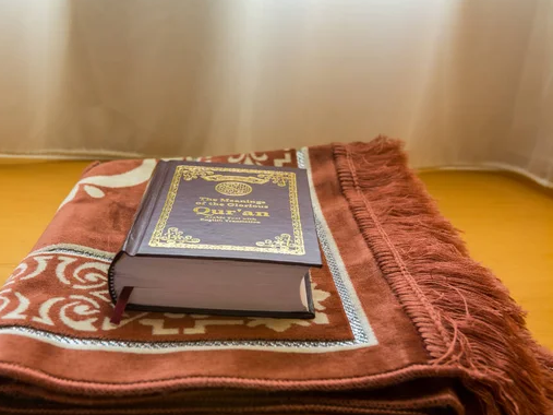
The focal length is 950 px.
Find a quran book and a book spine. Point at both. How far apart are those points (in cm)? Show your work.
Quran book: at (218, 242), depth ≈ 61.4 cm
Book spine: at (145, 209), depth ≈ 66.3 cm
Offset across the image ≈ 5.6 cm
Depth offset = 66.3 - 61.4 = 4.9 cm
Total distance = √(offset across the image² + depth offset²) = √(5.6² + 4.9²) = 7.4 cm
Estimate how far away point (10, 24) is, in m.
0.88
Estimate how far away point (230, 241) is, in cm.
61.6
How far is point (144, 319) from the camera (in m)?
0.61
